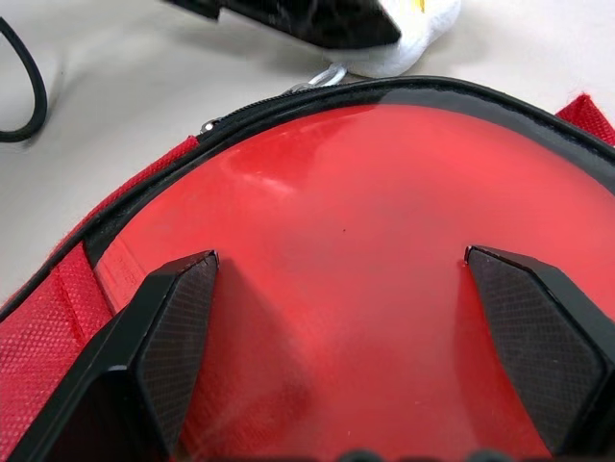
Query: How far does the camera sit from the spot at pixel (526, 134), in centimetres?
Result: 12.9 cm.
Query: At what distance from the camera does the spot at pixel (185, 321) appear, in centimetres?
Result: I'd estimate 7.8 cm.
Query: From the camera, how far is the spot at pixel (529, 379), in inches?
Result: Somewhere near 2.9 in.
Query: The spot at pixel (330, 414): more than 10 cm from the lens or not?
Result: nope
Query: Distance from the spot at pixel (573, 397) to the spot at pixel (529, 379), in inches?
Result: Close to 0.4 in.
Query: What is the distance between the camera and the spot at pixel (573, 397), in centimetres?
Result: 6.2 cm or so.
